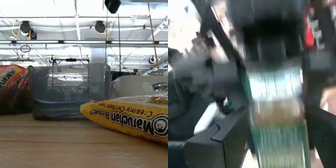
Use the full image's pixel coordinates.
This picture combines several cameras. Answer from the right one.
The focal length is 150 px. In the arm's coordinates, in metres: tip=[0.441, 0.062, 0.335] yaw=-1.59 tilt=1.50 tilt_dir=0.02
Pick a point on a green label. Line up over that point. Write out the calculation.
Green label: at (275, 116)
Where the gripper would land: (277, 110)
Gap right in the image ≈ 0.000 m
Gap up in the image ≈ -0.011 m
Image right, in the arm's axes = (cos(yaw), sin(yaw)) = (cos(-1.59), sin(-1.59)) = (-0.019, -1.000)
Image up, in the arm's axes = (-sin(yaw), cos(yaw)) = (1.000, -0.019)
Move = gap right × image right + gap up × image up = 0.000 × (-0.019, -1.000) + (-0.011) × (1.000, -0.019) = (-0.011, 0.000) m
Target = tip + move = (0.441, 0.062) + (-0.011, 0.000) = (0.430, 0.062) m
Distance to move = √((-0.011)² + 0.000²) = 0.011 m
Already lined up (within 0.02 m)? 0.011 < 0.02, so yes
